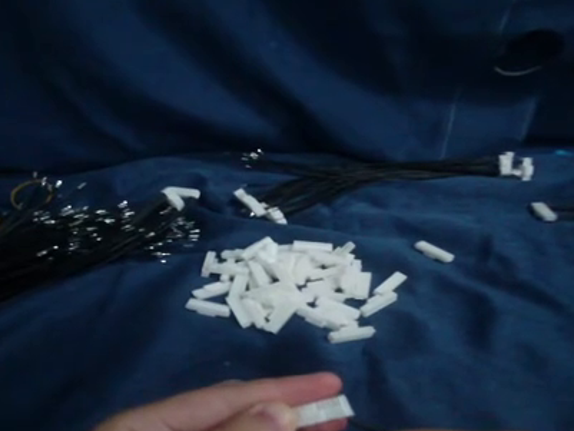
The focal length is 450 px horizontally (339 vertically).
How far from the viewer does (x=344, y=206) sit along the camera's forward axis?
42.1 centimetres

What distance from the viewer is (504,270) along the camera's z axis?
34.6 cm

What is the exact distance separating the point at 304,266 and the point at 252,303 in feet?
0.184

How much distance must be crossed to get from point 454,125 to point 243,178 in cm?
21.3

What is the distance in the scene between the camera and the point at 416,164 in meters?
0.479

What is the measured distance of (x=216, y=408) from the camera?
15.1 cm

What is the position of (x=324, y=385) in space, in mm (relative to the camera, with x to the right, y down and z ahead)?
(13, 81, 157)

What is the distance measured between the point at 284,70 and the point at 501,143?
23.6 cm

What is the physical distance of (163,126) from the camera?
1.412 feet

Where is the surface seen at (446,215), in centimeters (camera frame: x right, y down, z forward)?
(13.7, 0.2, 41.4)

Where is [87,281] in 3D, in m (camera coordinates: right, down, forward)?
(-0.147, 0.065, 0.317)

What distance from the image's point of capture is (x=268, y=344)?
10.87 inches

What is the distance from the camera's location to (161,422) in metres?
0.147

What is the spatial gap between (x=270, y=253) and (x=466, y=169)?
0.824 feet

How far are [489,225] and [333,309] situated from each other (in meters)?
0.187

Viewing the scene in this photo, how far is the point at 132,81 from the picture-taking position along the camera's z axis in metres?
0.397

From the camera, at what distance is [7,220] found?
0.329 m
